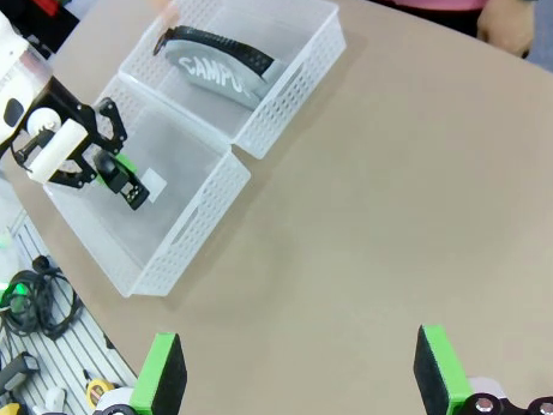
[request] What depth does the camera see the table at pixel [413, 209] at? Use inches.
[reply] 17.5 in
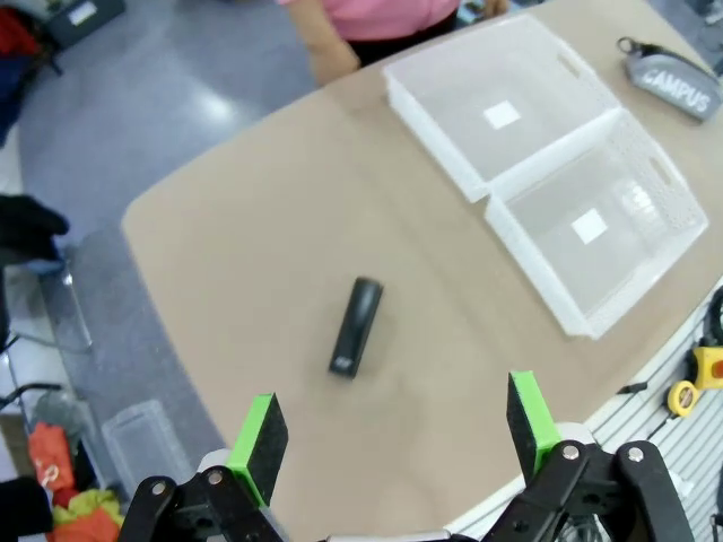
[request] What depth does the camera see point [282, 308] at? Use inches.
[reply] 19.6 in
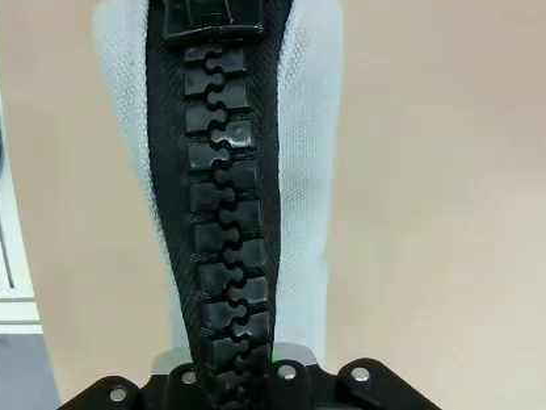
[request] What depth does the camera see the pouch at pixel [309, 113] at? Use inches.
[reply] 4.4 in
